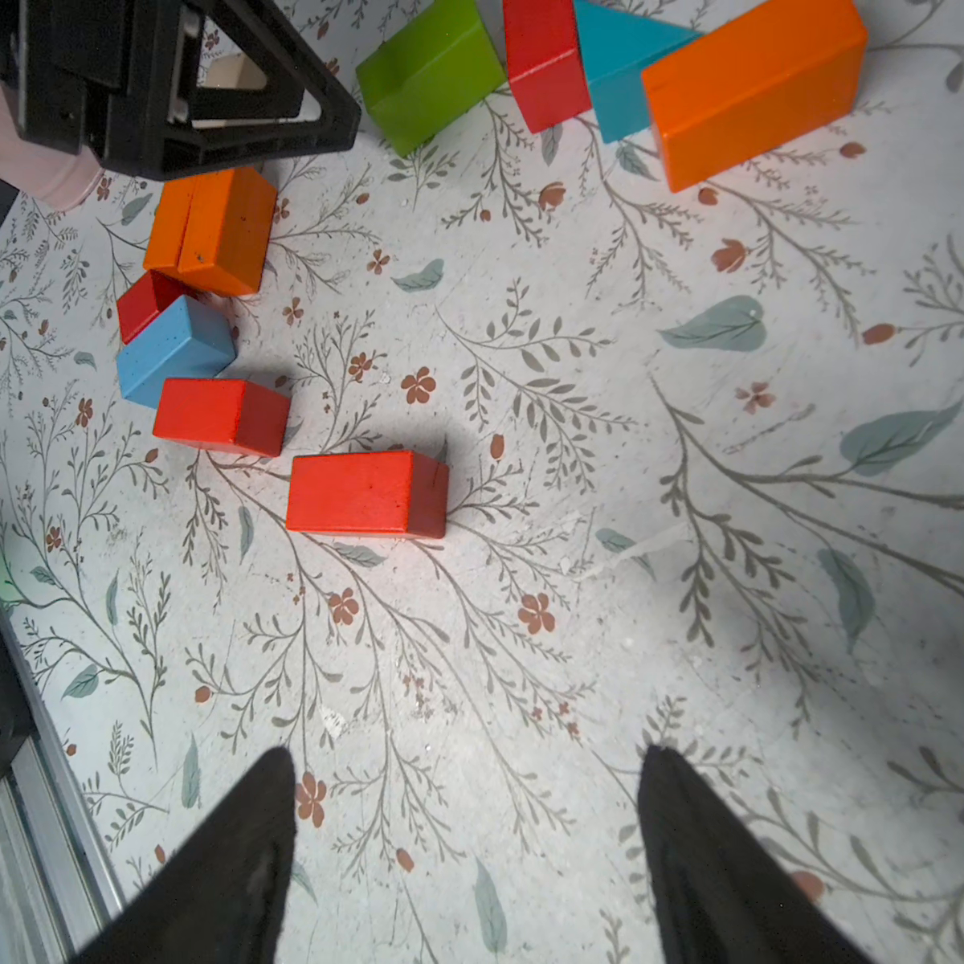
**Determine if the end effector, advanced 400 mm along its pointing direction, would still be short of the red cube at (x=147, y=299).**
no

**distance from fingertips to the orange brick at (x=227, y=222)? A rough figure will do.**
280 mm

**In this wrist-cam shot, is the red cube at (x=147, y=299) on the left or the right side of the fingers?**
left

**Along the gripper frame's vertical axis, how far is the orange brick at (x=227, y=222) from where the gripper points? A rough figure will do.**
up by 71 mm

